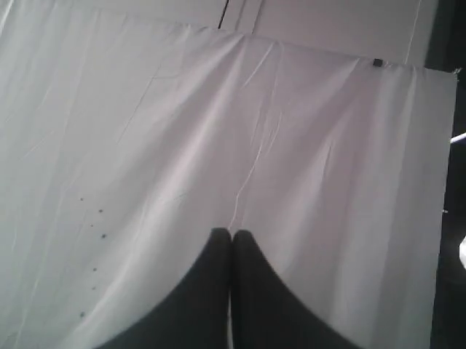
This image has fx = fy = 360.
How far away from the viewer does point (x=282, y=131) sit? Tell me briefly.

About 49.4 centimetres from the camera.

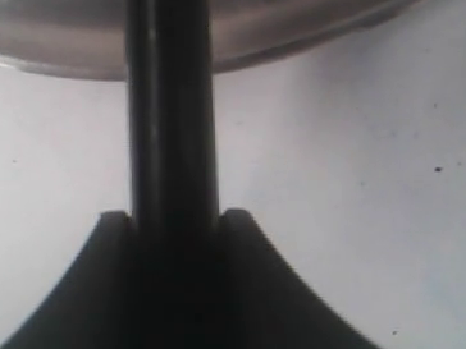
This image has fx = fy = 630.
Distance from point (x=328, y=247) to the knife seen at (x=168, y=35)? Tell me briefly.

It comes to 9.1 centimetres.

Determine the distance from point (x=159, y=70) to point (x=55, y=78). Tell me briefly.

They're about 7.3 centimetres apart.

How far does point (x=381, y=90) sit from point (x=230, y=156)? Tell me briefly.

Looks like 4.2 centimetres.

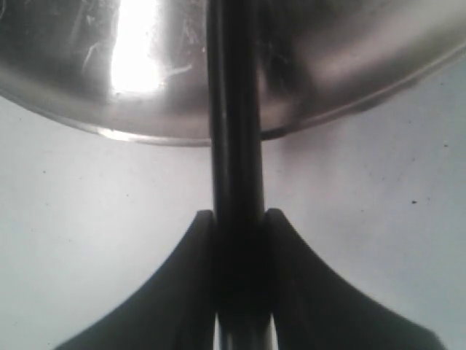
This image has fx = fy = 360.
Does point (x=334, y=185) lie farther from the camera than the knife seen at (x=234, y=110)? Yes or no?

Yes

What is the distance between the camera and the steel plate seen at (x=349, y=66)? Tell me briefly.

The depth is 11.6 centimetres.

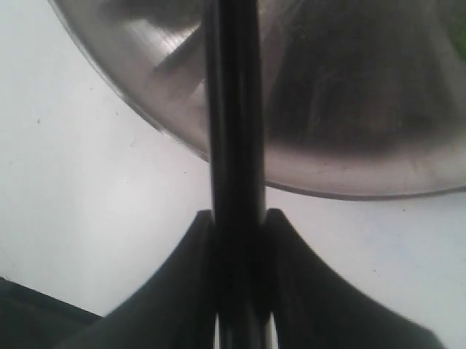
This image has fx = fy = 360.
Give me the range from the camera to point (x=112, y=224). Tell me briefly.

Approximately 23.6 centimetres.

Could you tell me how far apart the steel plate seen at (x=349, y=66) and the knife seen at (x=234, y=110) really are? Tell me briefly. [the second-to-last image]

roughly 4.3 centimetres

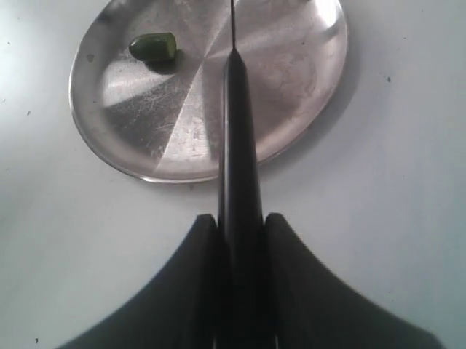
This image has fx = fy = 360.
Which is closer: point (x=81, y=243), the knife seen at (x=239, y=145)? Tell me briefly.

The knife seen at (x=239, y=145) is nearer the lens.

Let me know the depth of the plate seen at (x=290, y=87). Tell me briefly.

Close to 31.2 centimetres.

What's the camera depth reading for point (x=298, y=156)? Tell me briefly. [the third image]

Depth: 13.6 centimetres.

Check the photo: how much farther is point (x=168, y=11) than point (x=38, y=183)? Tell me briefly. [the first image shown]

Around 11.9 centimetres, I think.

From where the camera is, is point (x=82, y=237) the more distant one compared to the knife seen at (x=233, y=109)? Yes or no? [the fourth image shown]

Yes

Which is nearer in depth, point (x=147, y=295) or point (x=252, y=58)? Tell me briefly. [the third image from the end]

Point (x=147, y=295) is closer to the camera.

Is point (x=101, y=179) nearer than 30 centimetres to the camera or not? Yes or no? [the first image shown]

No

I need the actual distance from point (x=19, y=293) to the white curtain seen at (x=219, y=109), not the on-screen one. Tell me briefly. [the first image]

The distance is about 36.5 centimetres.

